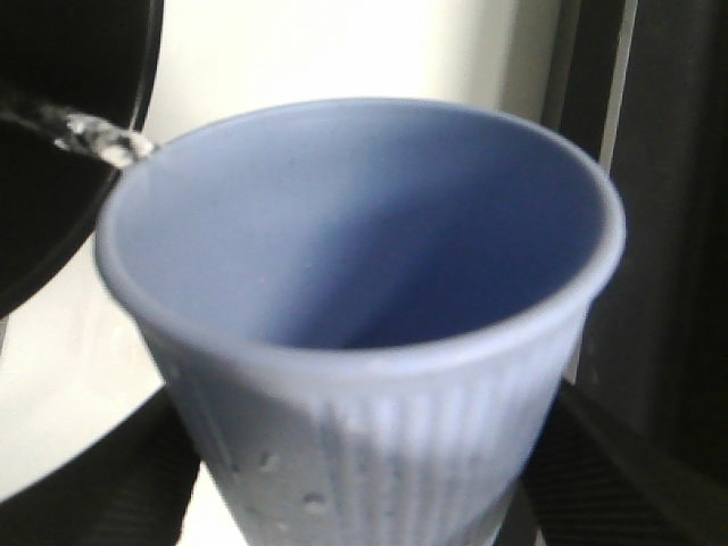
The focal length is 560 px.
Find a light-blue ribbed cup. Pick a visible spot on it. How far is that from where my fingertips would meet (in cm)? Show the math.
Where the fingertips would meet: at (371, 412), depth ≈ 11.7 cm
Light-blue ribbed cup: at (357, 281), depth ≈ 12.9 cm
Forward = object depth - fingertip depth = 12.9 - 11.7 = 1.2 cm
Right of the fingertips ≈ -0.3 cm
Down from the fingertips ≈ -2.7 cm
Total distance = √(forward² + right² + down²) = √(1.2² + (-0.3)² + (-2.7)²) = 3.0 cm
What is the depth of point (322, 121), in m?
0.110
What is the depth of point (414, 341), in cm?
13.0
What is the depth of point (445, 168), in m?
0.110
